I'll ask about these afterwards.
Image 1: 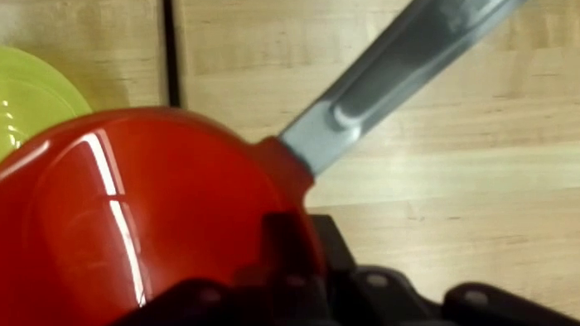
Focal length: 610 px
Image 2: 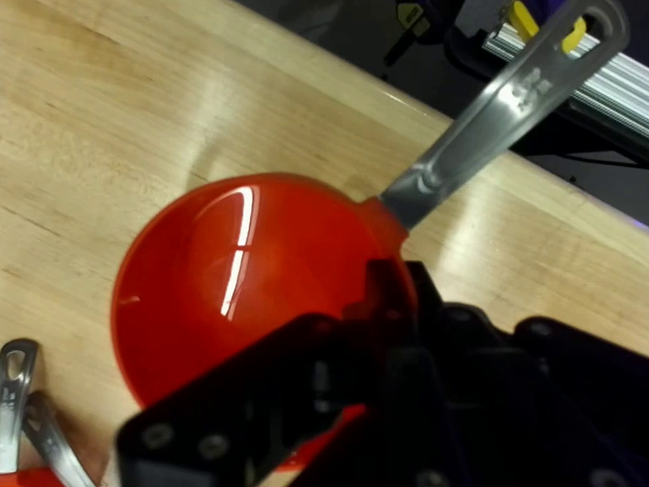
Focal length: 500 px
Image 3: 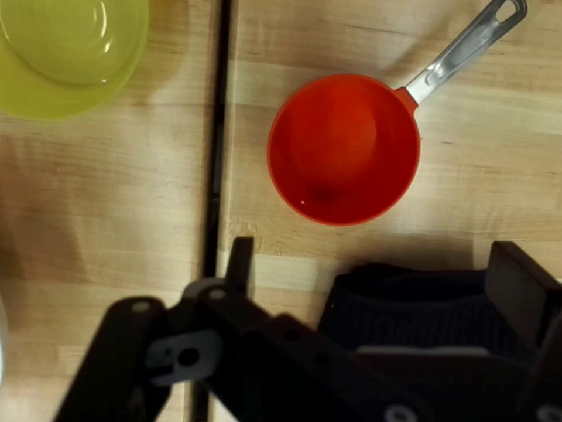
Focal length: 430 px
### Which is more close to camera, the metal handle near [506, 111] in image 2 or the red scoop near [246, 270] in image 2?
The metal handle is nearer the lens.

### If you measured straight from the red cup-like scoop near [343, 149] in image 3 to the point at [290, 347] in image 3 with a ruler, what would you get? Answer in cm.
I'd say 21.6 centimetres.

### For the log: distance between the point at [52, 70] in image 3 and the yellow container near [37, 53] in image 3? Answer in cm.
Somewhere around 1.3 centimetres.

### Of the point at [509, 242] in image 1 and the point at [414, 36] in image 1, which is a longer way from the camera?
The point at [509, 242] in image 1 sits farther back.

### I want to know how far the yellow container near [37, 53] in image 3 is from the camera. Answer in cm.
27.5 centimetres, roughly.

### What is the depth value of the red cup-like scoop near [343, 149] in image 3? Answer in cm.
The camera is 28.8 centimetres from the red cup-like scoop near [343, 149] in image 3.

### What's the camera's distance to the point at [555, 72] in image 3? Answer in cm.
That's 27.7 centimetres.

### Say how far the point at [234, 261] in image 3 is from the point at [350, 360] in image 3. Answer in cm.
6.0 centimetres or so.

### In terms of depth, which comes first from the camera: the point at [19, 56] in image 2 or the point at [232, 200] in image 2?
The point at [232, 200] in image 2 is closer to the camera.

